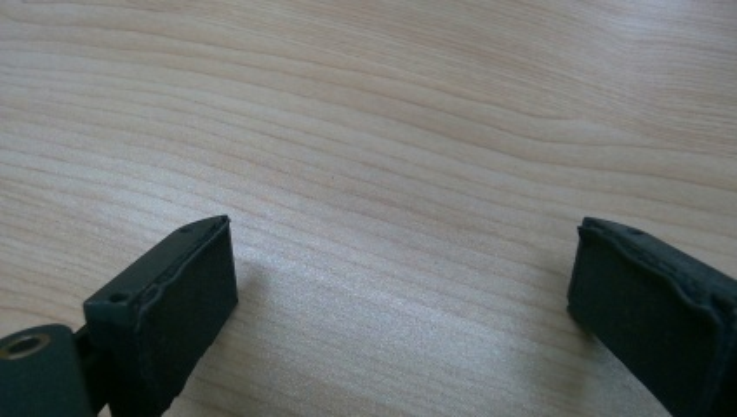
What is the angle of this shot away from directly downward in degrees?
26 deg
